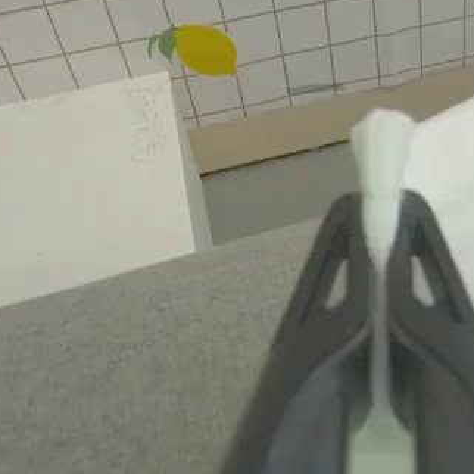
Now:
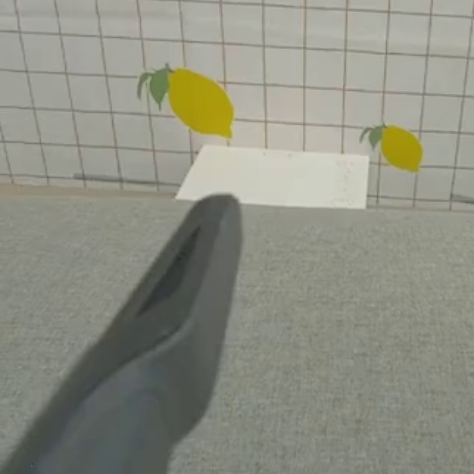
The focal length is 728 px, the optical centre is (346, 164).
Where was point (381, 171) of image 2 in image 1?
[190, 85]
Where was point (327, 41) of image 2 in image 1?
out of view
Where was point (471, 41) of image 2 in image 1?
out of view
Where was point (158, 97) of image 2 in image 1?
out of view
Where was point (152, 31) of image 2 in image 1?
out of view
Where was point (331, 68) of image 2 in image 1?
out of view
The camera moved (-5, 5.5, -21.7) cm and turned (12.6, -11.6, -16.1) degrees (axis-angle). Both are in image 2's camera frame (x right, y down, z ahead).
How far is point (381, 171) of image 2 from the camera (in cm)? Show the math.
Match in image 1: (190, 85)
Lens distortion: small
Corrected for the turn = (190, 85) rotated by (-12.6, 11.6, 16.1) degrees = (344, 225)
Shift in y = 225 - 171 = 54 px
Pixels from centre = 225 - 164 = 61 px
Depth = (focal length * move down - pixels from centre * move ahead) / shift = (728 * 5.5 - 61 * (-21.7)) / 54 = (4004 - (-1323.7)) / 54 = 5327.7 / 54 = 98.7 cm
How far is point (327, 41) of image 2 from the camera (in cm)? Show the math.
Match in image 1: out of view, so can't triangulate
Depth by eye: about 88.9 cm
